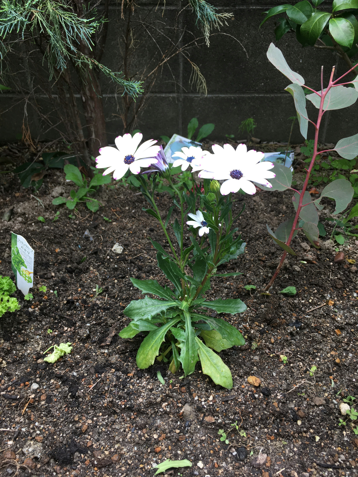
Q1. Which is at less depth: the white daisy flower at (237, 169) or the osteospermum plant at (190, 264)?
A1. It's the white daisy flower.

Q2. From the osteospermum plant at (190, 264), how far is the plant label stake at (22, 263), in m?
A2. The distance is about 0.200 metres.

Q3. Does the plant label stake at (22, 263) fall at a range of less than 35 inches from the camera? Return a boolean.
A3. true

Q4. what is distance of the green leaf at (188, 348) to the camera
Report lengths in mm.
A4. 457 millimetres, roughly.

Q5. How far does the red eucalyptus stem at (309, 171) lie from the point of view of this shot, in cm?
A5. The camera is 47.1 centimetres from the red eucalyptus stem at (309, 171).

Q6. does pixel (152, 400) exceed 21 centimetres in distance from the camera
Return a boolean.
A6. true

